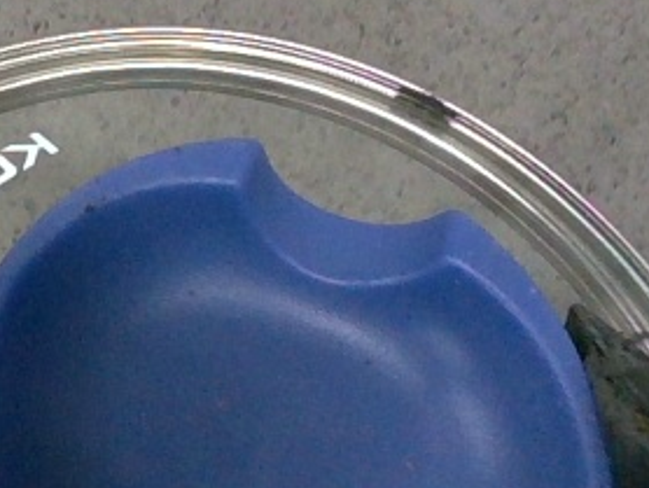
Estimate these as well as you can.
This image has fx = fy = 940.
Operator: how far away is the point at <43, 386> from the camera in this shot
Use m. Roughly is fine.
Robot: Roughly 0.09 m
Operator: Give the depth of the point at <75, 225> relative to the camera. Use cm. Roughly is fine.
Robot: Roughly 9 cm
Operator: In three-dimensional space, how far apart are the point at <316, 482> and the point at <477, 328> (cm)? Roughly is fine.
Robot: Roughly 2 cm
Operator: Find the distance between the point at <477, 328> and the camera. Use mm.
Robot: Roughly 95 mm
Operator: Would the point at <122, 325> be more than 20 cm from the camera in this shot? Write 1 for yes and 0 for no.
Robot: 0
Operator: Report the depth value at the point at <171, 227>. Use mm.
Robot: Roughly 93 mm
